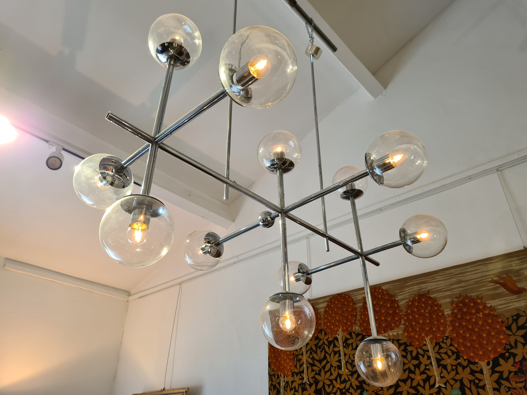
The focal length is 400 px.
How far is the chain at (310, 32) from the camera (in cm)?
204.4
